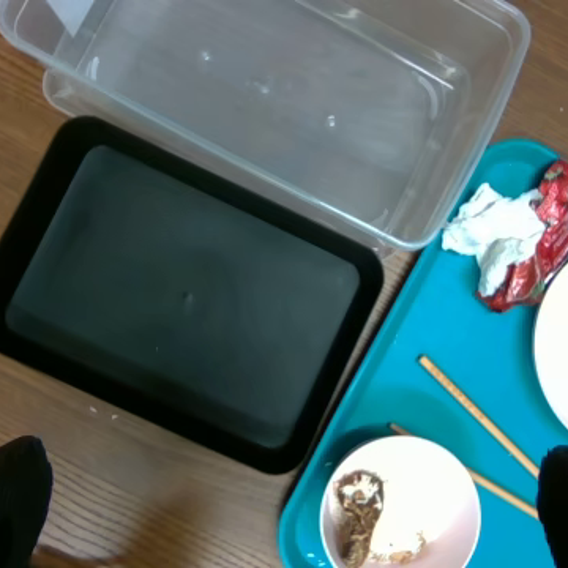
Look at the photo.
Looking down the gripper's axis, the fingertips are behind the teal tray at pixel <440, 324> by thirty centimetres.
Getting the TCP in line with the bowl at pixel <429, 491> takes ten centimetres right and twenty-five centimetres down.
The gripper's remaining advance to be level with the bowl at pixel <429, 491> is twenty-two centimetres.
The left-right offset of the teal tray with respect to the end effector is twelve centimetres right.
